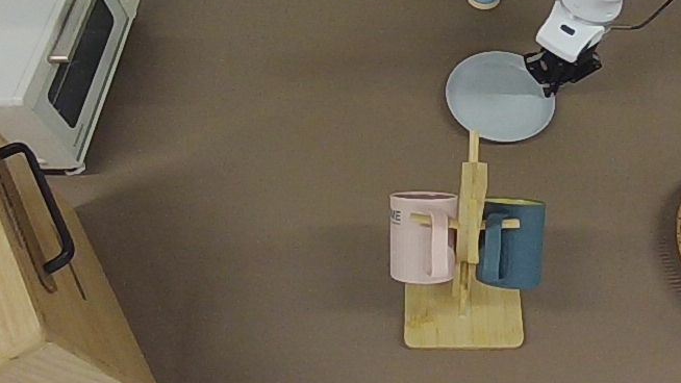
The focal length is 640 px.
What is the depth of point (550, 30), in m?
0.902
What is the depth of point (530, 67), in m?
1.014
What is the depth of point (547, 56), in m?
1.001
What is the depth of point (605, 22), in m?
0.897
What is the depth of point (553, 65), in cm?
101.9
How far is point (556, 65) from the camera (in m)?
1.008
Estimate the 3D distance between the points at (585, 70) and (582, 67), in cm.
0.8
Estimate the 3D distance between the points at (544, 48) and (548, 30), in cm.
10.9
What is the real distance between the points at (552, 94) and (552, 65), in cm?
8.8
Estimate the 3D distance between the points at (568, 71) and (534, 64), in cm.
5.8
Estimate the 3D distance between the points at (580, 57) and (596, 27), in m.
0.080
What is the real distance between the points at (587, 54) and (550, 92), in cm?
13.2
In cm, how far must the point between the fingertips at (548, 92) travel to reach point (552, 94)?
1.2
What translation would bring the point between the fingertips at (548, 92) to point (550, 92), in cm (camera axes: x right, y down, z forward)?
0.0, 0.0, -1.7
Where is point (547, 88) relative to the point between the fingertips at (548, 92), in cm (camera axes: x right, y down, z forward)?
-0.5, -0.5, -1.9
